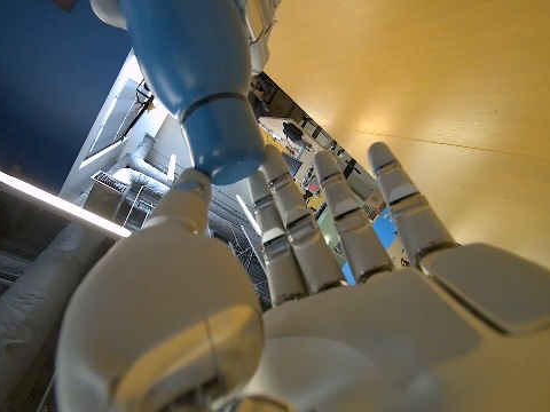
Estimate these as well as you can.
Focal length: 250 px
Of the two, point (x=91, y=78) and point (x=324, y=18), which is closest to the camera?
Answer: point (x=324, y=18)
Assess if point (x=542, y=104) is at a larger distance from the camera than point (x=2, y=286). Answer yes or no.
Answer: no
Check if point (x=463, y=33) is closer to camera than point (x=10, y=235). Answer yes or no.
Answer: yes
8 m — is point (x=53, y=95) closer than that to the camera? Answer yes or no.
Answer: yes
